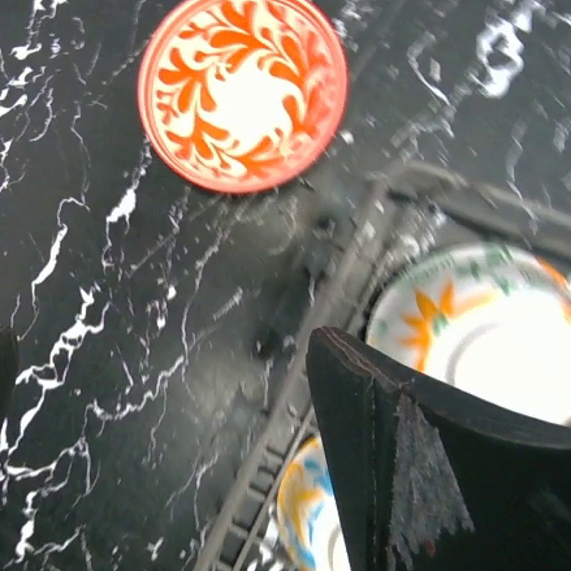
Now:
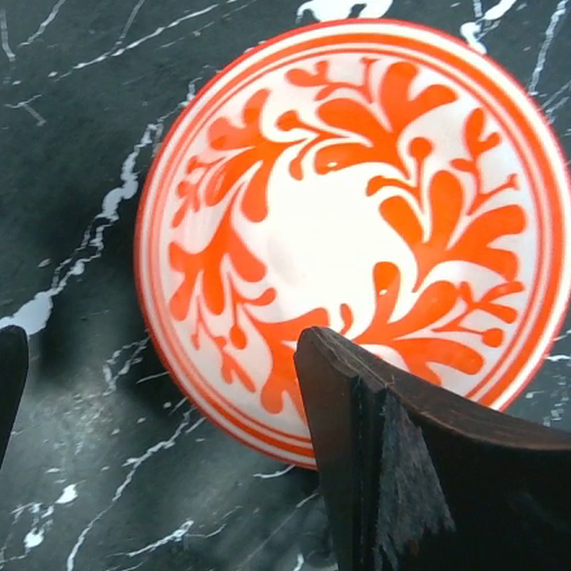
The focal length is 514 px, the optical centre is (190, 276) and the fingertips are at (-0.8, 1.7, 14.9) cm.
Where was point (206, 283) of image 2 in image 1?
[198, 147]
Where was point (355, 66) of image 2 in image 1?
[206, 16]
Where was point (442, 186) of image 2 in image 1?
[287, 44]
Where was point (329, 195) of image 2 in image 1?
[244, 79]
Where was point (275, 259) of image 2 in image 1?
[231, 125]
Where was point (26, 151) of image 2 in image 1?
[103, 123]
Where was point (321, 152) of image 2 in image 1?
[227, 62]
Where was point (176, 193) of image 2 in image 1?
[158, 109]
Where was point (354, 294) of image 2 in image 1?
[279, 121]
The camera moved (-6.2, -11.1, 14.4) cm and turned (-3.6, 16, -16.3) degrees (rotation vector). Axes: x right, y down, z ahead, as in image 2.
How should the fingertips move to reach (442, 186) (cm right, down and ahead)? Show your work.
Same point in image 1: (287, 44)
Lens distortion: small
Without the rotation = (287, 44) rotated by (3.6, -16, 16.3) degrees = (210, 29)
Shift in x = 210 - 442 = -232 px
Pixels from centre = 210 - 190 = 20 px
Depth = (focal length * move right - pixels from centre * move ahead) / shift = (514 * (-6.2) - 20 * 14.4) / (-232) = (-3186.8 - 288) / (-232) = -3474.8 / (-232) = 15.0 cm
Right of the camera = (x - centre x) * depth / focal length = (442 - 190) * 15.0 / 514 = 7.4 cm
Down from the camera = (y - centre y) * depth / focal length = (186 - 276) * 15.0 / 514 = -2.6 cm
Offset = (right, down, depth) - fingertips = (7.4, -2.6, 15.0) - (-0.8, 1.7, 14.9) = (8.2, -4.3, 0.1) cm
Between the fingers? no
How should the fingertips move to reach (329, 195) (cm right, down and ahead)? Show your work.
Same point in image 1: (244, 79)
Lens distortion: small
Without the rotation = (244, 79) rotated by (3.6, -16, 16.3) degrees = (160, 46)
Shift in x = 160 - 329 = -169 px
Pixels from centre = 160 - 190 = -30 px
Depth = (focal length * move right - pixels from centre * move ahead) / shift = (514 * (-6.2) - (-30) * 14.4) / (-169) = (-3186.8 - (-432)) / (-169) = -2754.8 / (-169) = 16.3 cm
Right of the camera = (x - centre x) * depth / focal length = (329 - 190) * 16.3 / 514 = 4.4 cm
Down from the camera = (y - centre y) * depth / focal length = (195 - 276) * 16.3 / 514 = -2.6 cm
Offset = (right, down, depth) - fingertips = (4.4, -2.6, 16.3) - (-0.8, 1.7, 14.9) = (5.2, -4.3, 1.4) cm
Between the fingers? no
